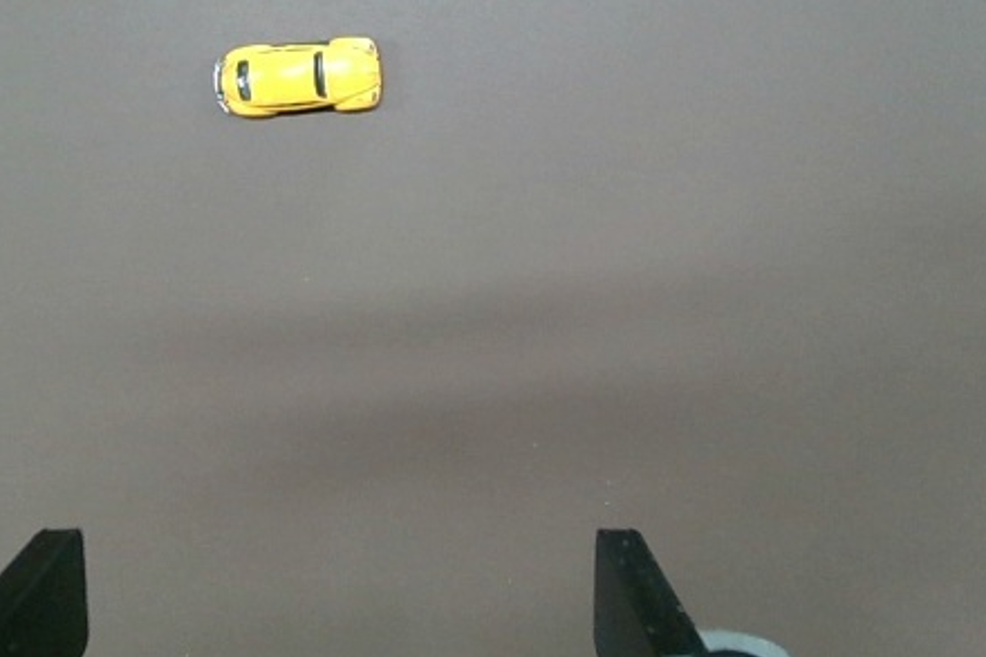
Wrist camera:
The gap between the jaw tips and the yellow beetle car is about 16.7 inches.
